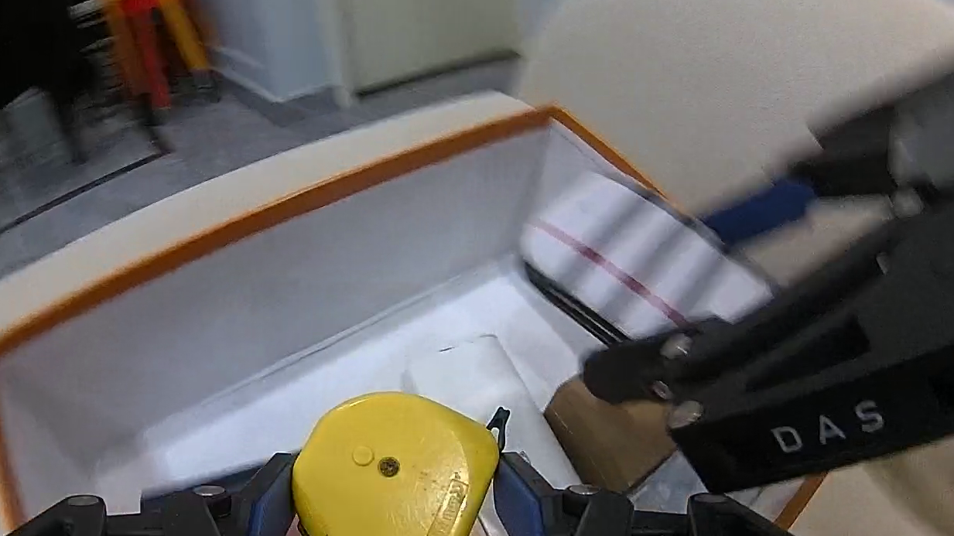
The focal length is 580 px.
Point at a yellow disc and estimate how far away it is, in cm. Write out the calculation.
Location: (397, 515)
Endpoints: (305, 445), (470, 528)
Size in the image = √((470 - 305)² + (528 - 445)²) = 185 px
Real size ≈ 4.2 cm
Depth = focal length × real size / size in the image = 580 × 4.2 / 185 = 13.2 cm
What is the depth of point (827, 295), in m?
0.089
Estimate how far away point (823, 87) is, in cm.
27.7
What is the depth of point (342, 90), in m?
1.734
